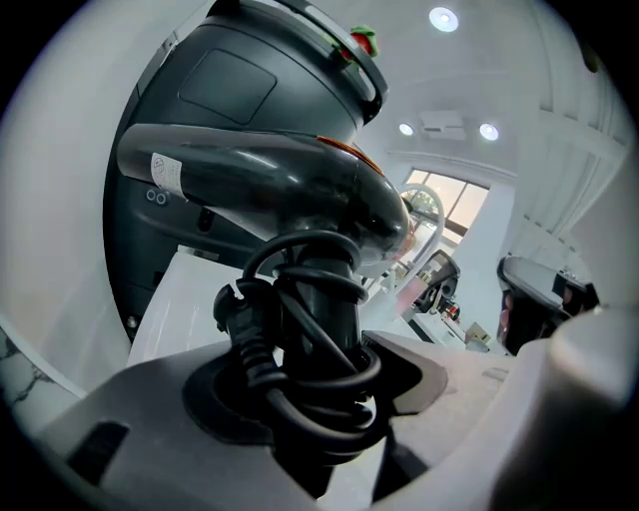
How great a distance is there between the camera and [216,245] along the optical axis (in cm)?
32.1

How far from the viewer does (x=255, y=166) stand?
0.268ft

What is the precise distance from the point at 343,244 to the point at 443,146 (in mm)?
6735

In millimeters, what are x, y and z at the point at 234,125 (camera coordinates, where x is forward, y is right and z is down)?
(205, -159, -244)

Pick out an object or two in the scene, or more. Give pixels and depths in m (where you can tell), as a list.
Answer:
- white sticker (166, 172)
- hair dryer (271, 186): 0.087 m

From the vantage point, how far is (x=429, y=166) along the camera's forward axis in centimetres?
467.7

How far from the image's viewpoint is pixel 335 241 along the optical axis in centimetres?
8.9

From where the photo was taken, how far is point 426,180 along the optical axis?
509.4 centimetres

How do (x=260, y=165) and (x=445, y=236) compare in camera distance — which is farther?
(x=445, y=236)

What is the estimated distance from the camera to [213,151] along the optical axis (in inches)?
3.03

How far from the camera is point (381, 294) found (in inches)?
14.26

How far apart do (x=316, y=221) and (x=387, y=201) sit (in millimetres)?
52

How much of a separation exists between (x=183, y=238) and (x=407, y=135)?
754.1cm

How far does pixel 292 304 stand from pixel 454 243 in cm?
590.9

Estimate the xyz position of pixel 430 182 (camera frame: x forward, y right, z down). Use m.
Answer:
(4.917, 4.483, -2.976)

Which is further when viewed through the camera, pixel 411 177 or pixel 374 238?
pixel 411 177

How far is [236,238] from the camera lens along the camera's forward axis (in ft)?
1.115

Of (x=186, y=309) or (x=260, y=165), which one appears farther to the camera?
(x=186, y=309)
